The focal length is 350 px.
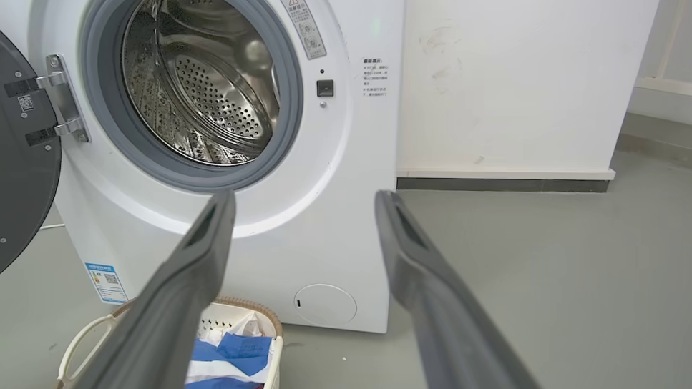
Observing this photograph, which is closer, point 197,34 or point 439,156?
point 197,34

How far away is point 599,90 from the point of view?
3.291ft

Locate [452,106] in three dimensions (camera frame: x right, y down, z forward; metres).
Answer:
(0.302, -0.254, 1.050)

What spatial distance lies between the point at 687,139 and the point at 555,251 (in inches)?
34.52

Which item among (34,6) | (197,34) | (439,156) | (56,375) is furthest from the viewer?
(439,156)

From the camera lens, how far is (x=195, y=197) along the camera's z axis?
1.868 ft

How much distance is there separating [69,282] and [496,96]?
1.240 metres

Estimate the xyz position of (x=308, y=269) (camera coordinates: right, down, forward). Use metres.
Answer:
(-0.067, 0.129, 0.608)

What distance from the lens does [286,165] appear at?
0.528 metres

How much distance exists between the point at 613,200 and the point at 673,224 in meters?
0.149

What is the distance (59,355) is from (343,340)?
22.39 inches

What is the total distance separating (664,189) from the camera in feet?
3.806

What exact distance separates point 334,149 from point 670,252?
0.908 m

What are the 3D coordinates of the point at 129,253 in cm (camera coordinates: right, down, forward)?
(-41.3, 11.3, 62.6)

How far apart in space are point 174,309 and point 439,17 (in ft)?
3.375

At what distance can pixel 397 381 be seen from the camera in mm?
630

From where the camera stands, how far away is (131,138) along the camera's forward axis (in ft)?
1.786

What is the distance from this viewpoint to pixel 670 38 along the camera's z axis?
4.182ft

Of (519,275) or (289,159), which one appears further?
(519,275)

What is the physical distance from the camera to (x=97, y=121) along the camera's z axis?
0.516 meters

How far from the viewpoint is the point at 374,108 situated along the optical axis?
455mm

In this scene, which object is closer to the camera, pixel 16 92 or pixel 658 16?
pixel 16 92

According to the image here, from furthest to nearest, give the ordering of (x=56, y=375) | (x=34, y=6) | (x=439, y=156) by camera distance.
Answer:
(x=439, y=156) > (x=56, y=375) > (x=34, y=6)
